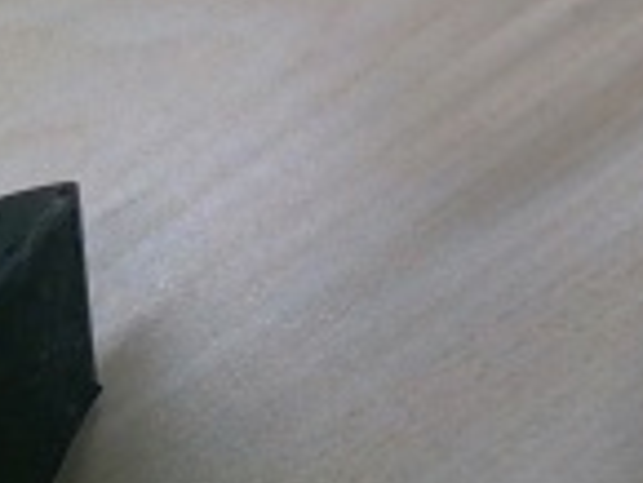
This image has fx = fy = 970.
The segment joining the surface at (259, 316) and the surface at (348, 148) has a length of 2.4 centimeters.
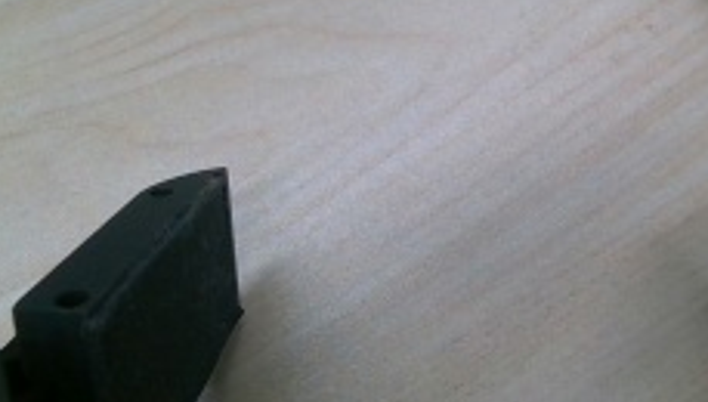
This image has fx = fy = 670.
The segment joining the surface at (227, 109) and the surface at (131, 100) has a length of 1.8 centimeters.
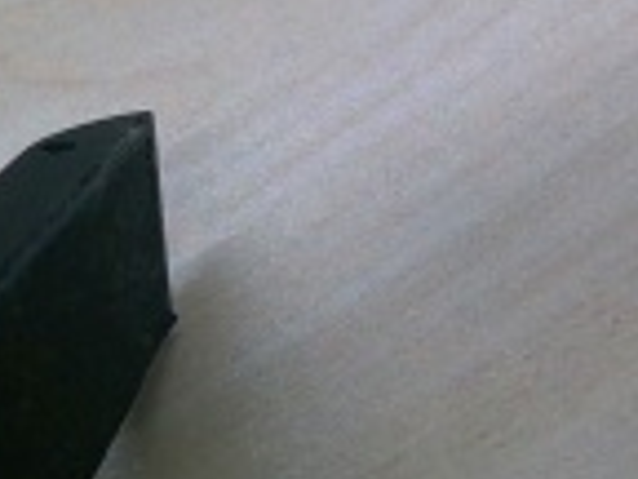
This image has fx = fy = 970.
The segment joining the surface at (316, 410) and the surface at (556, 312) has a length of 2.7 centimeters.
